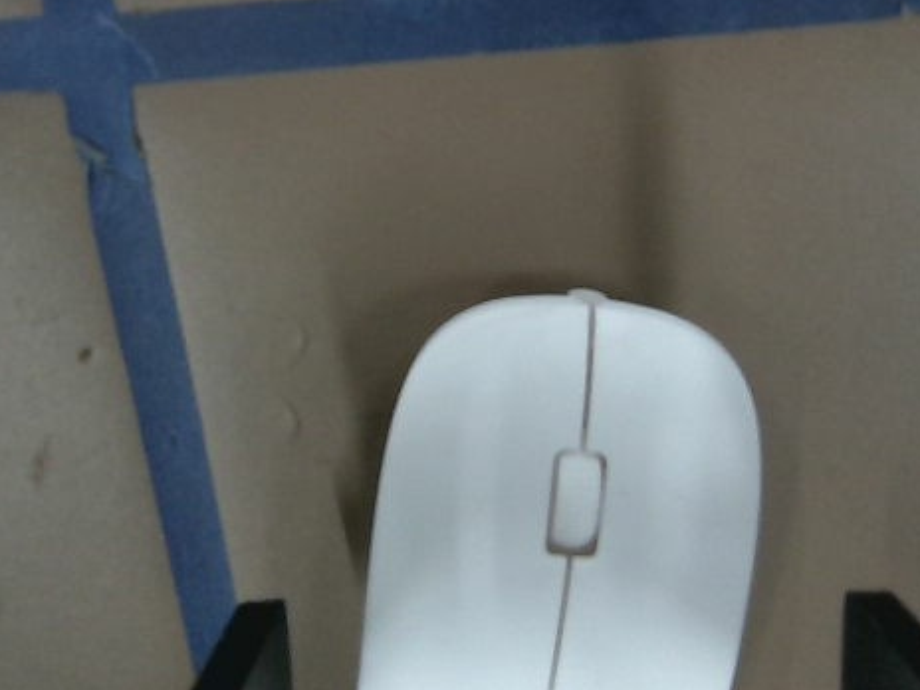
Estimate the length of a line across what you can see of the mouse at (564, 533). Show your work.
Actual size ≈ 5.8 cm
Edge pixels: (375, 516), (754, 551)
Apparent size = sqrt((754 - 375)^2 + (551 - 516)^2) = 381 px
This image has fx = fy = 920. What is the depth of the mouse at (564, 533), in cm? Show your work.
Distance from the camera = focal length * actual size / apparent size = 920 * 5.8 / 381 = 14.0 cm
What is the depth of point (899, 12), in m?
0.13
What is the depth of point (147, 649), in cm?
16.2
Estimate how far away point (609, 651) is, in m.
0.14
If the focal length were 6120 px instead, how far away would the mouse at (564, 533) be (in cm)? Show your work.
Distance from the camera = focal length * actual size / apparent size = 6120 * 5.8 / 381 = 93.2 cm
